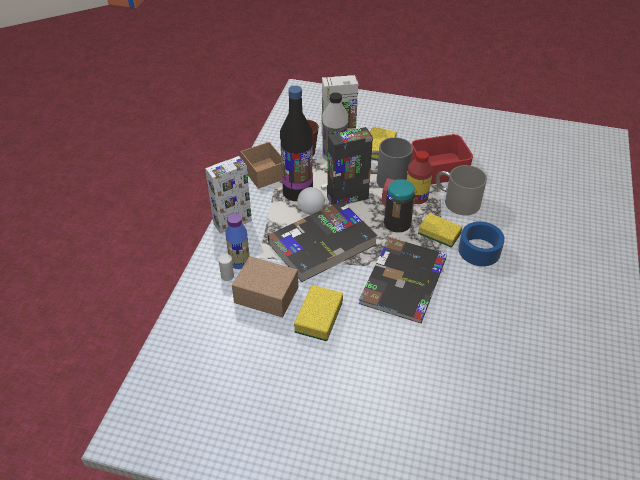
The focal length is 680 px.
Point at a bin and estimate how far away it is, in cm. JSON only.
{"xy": [261, 162], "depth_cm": 179.9}
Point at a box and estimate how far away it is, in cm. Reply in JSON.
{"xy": [228, 192], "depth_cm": 154.7}
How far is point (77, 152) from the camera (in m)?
3.144
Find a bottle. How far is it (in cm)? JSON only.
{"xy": [420, 176], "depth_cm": 162.8}
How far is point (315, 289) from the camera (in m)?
1.455
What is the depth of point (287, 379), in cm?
133.6
